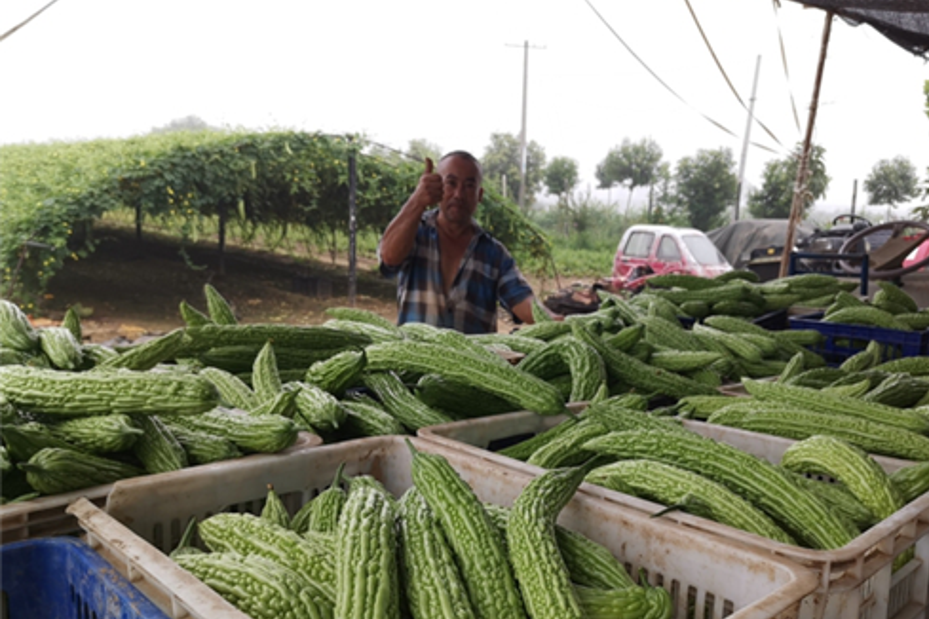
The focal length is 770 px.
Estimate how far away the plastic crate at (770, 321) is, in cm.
487.1
